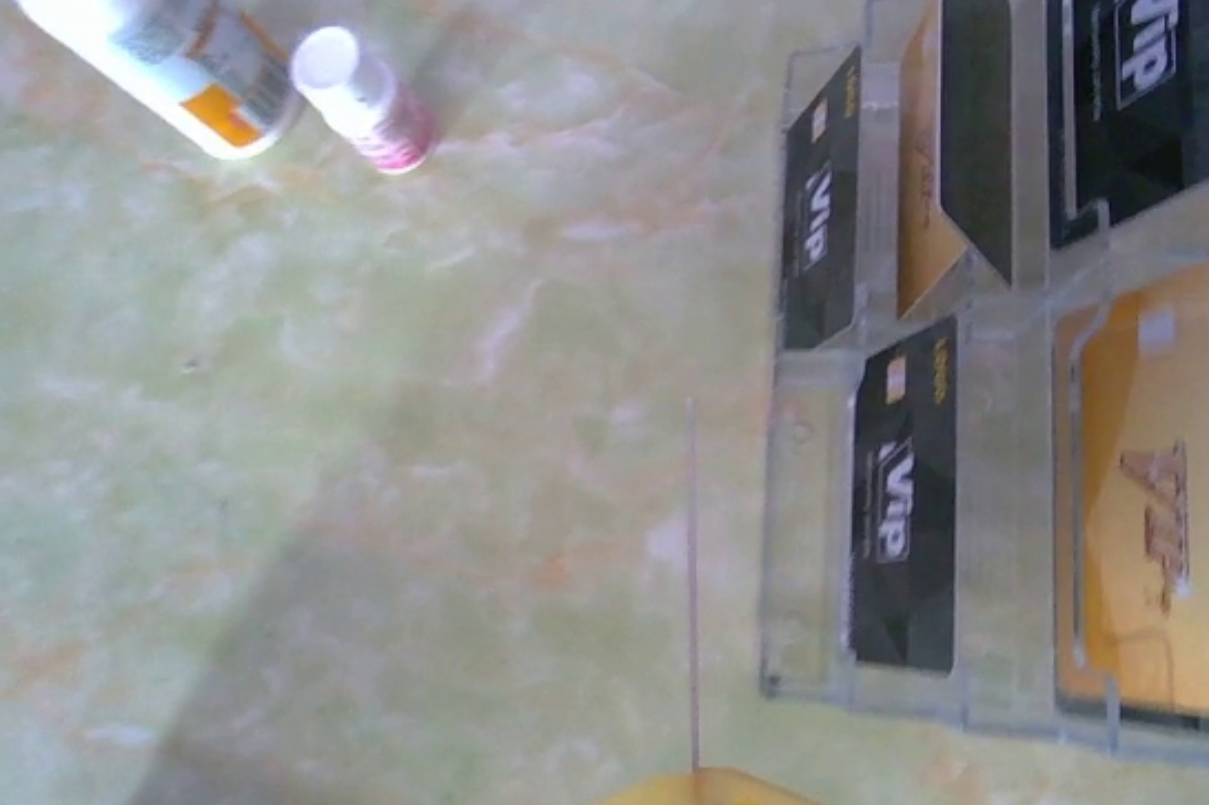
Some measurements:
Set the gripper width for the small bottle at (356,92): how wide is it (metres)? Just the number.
0.029
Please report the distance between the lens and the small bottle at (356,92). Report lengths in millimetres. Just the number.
289
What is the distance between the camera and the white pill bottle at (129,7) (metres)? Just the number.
0.275
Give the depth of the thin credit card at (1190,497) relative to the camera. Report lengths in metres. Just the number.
0.164
